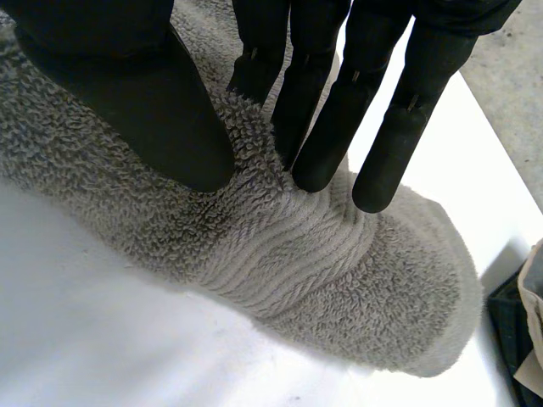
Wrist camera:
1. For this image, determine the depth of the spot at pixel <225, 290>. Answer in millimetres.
129 millimetres
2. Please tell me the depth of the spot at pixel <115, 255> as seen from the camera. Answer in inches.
4.5 inches
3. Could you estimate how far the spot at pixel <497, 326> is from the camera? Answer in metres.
0.259 metres
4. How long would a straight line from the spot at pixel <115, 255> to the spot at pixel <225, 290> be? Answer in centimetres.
4.2 centimetres
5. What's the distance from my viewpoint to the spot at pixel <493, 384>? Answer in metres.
0.237 metres
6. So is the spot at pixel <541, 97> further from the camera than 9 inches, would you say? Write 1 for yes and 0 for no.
1
